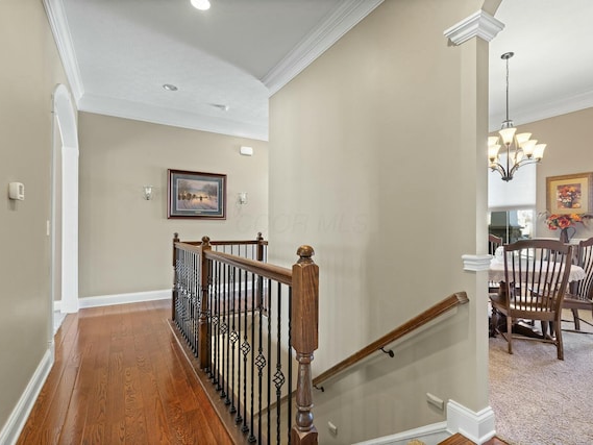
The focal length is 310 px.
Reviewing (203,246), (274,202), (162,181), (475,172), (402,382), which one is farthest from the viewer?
(162,181)

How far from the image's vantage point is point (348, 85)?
2743 millimetres

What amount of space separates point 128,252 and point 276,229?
8.57ft

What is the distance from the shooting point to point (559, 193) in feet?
15.4

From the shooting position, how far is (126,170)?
16.1 ft

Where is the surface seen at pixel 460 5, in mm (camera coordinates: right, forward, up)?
(969, 1820, 1284)

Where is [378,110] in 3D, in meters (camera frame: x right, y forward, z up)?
(0.64, 2.41, 0.87)

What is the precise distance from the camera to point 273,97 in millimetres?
4040

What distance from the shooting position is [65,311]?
4.31 metres

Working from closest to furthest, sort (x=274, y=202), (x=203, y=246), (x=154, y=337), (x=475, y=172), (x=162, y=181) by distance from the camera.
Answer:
(x=475, y=172)
(x=203, y=246)
(x=154, y=337)
(x=274, y=202)
(x=162, y=181)

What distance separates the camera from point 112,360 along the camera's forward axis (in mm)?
2770

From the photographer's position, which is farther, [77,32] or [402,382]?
[77,32]

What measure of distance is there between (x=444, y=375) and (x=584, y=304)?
2.46 meters

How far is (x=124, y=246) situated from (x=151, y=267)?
0.52 metres

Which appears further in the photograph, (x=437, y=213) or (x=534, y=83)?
(x=534, y=83)

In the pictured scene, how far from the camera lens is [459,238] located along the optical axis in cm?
181

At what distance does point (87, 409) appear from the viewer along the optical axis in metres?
2.04

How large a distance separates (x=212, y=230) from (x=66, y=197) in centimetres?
215

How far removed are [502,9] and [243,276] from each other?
15.7 ft

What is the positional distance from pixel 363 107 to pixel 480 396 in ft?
7.05

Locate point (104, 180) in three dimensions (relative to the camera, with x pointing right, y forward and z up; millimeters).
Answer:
(-2904, 4741, 632)

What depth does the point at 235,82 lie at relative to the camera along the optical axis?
409 cm

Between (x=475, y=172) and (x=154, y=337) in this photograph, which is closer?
(x=475, y=172)
